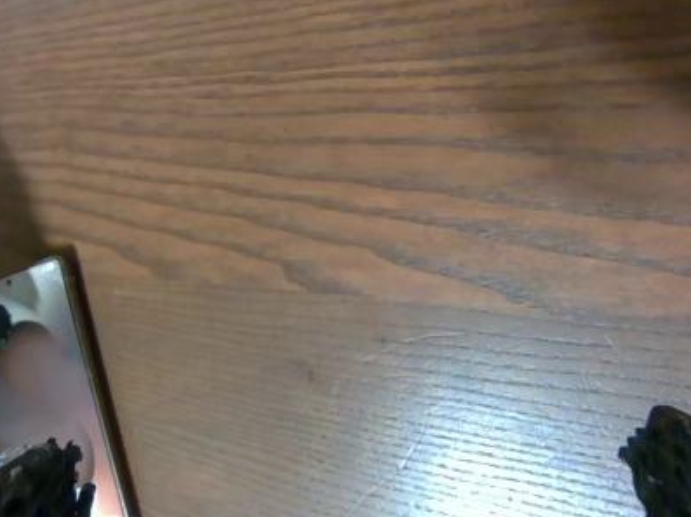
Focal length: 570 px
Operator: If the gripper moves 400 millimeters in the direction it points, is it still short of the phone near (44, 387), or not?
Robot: No
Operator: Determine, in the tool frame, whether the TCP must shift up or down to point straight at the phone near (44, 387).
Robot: Down
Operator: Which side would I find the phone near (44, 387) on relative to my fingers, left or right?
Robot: left
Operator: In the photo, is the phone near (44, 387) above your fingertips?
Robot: Yes
